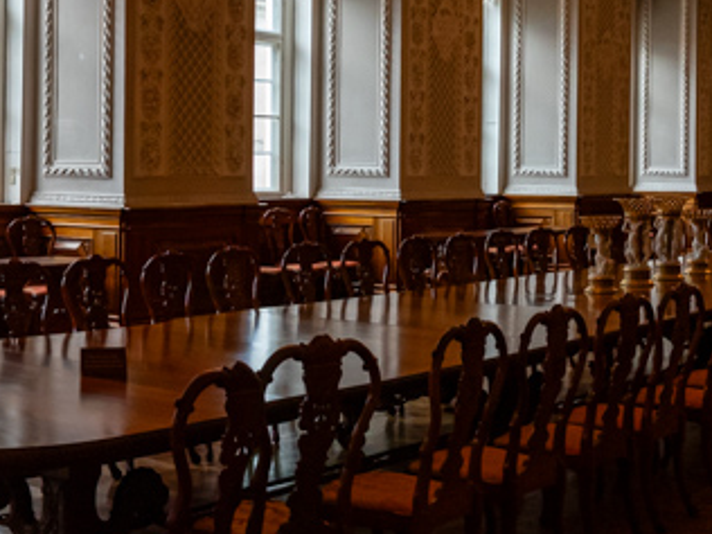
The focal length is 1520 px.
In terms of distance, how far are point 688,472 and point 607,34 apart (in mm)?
9688

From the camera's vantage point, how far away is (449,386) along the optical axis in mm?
4811

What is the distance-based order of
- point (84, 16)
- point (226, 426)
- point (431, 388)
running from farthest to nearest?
point (84, 16), point (431, 388), point (226, 426)

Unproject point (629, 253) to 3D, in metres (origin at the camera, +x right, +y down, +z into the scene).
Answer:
(1.26, -0.07, 7.11)

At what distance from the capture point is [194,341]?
4.79m

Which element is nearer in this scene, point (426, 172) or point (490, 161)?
point (426, 172)

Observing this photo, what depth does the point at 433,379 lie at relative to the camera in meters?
3.77

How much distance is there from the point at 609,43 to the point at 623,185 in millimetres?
1427

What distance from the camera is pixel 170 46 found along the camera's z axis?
9252 millimetres

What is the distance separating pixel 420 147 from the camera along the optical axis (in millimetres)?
11974

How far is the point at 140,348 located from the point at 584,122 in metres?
10.5

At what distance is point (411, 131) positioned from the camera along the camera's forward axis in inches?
466

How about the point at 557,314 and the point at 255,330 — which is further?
the point at 255,330

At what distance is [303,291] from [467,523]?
10.7 ft

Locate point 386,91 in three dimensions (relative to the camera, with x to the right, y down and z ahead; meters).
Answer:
(0.23, -1.35, 11.70)

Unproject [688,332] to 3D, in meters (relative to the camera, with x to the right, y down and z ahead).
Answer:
(1.08, 0.21, 5.02)

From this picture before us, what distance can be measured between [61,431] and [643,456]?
88.7 inches

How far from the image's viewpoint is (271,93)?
1206 cm

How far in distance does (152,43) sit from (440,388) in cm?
575

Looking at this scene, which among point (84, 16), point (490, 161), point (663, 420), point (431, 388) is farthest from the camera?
point (490, 161)

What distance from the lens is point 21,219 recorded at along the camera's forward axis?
8.94 meters

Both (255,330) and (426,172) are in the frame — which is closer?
(255,330)

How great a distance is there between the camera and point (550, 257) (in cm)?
997
